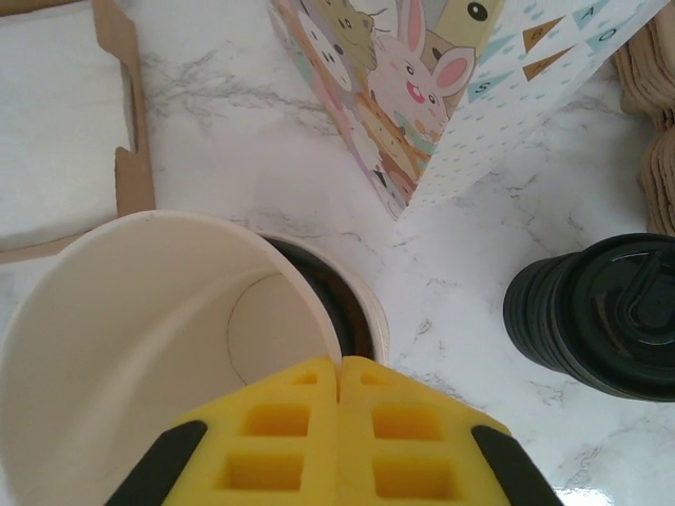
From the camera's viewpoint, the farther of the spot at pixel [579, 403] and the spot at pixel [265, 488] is the spot at pixel [579, 403].
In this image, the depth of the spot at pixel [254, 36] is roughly three hundred seventy-five millimetres.
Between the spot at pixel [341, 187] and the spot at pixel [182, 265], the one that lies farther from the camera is the spot at pixel [341, 187].
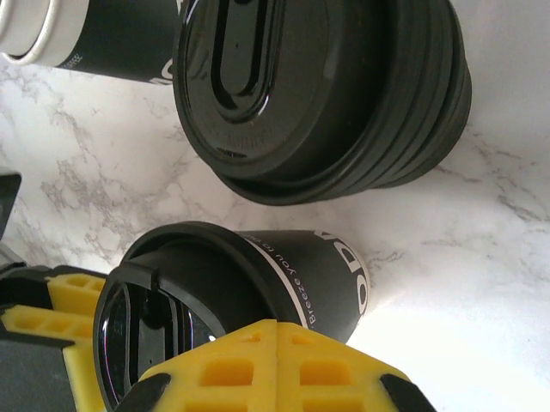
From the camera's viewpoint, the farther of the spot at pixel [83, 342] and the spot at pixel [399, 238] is the spot at pixel [399, 238].
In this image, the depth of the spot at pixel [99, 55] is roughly one hundred ninety-six millimetres.
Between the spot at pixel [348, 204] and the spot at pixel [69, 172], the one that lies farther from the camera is the spot at pixel [69, 172].
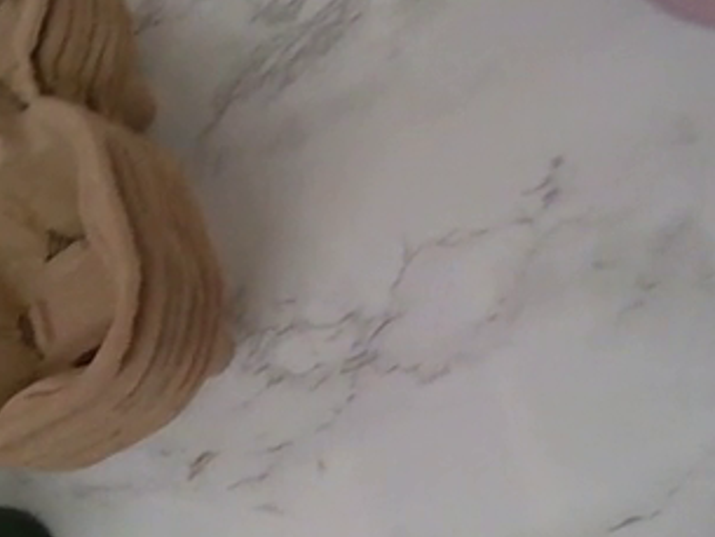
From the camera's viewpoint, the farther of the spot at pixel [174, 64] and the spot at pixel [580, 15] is the spot at pixel [174, 64].
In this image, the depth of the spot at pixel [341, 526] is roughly two hundred ninety-five millimetres.
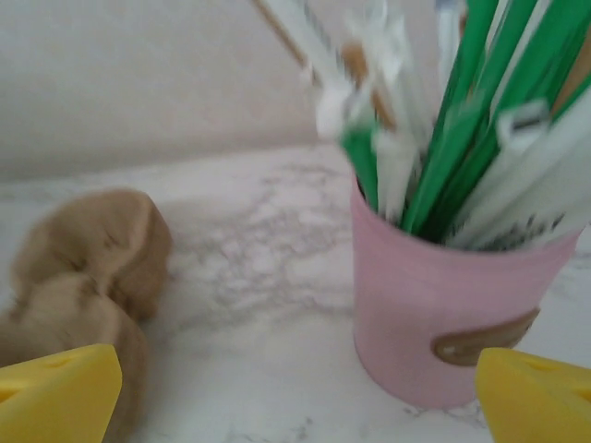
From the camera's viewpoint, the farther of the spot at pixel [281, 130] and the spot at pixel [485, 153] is the spot at pixel [281, 130].
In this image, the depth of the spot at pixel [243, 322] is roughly three hundred eight millimetres.
